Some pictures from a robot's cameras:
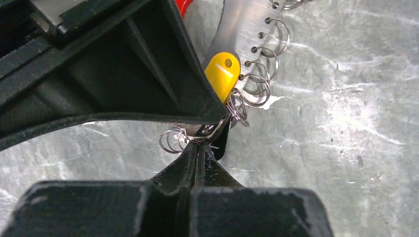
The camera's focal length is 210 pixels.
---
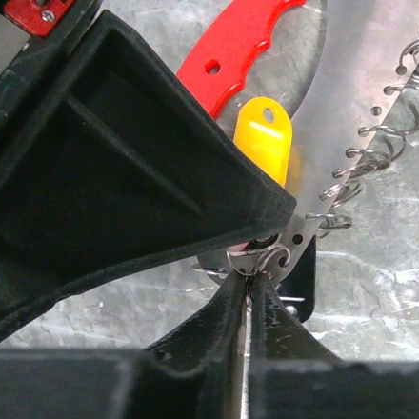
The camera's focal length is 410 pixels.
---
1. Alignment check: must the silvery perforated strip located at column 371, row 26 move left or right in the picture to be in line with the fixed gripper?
left
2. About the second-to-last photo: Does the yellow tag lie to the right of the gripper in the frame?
yes
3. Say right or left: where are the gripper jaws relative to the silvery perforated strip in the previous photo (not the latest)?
left
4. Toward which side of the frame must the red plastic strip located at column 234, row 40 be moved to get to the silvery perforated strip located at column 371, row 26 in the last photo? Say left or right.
right
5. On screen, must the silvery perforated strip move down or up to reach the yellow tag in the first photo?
down
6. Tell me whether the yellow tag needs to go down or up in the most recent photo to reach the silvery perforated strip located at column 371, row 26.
up
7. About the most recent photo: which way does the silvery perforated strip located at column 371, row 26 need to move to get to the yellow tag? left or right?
left
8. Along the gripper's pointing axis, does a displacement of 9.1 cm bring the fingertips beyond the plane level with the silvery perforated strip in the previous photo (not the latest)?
yes
